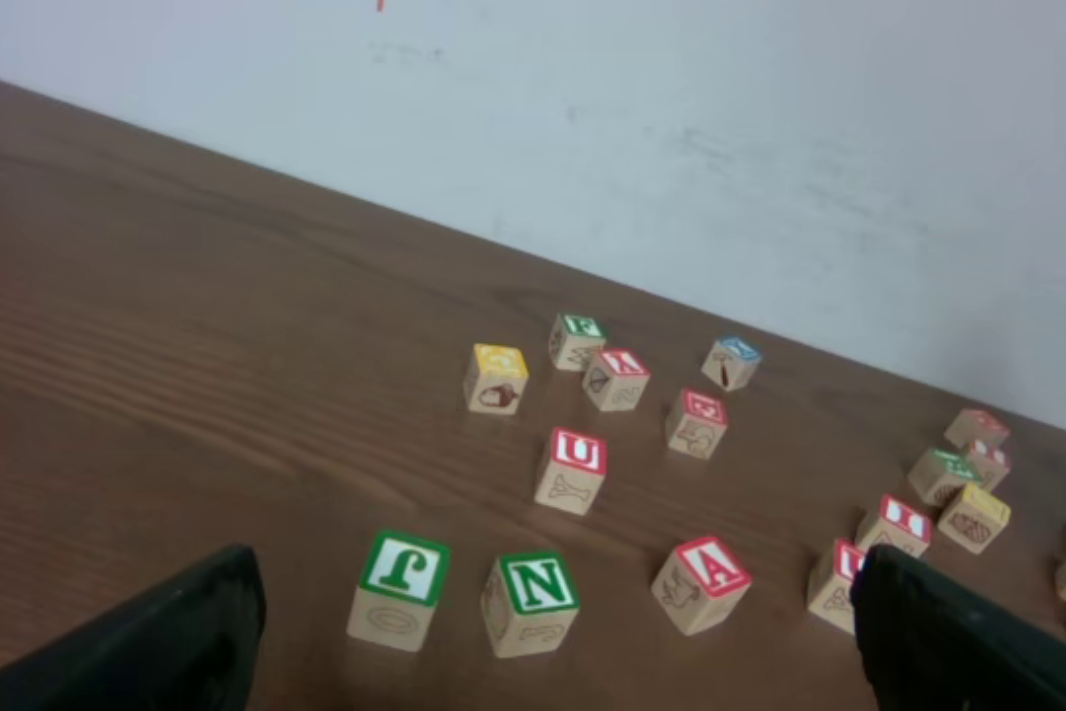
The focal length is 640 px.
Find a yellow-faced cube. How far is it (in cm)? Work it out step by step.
Pixel: (494, 386)
Edges: (492, 413), (500, 347)
Apparent size = √((500 − 492)² + (413 − 347)²) = 66 px
Real size ≈ 4.1 cm
Distance from the camera = focal length × real size ÷ apparent size = 640 × 4.1 ÷ 66 = 39.8 cm
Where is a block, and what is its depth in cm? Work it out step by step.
Pixel: (405, 569)
Edges: (383, 645), (414, 537)
Apparent size = √((414 − 383)² + (645 − 537)²) = 112 px
Real size ≈ 4.3 cm
Distance from the camera = focal length × real size ÷ apparent size = 640 × 4.3 ÷ 112 = 24.6 cm
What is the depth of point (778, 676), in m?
0.300
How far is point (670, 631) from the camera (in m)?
0.304
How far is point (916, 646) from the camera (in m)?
0.076
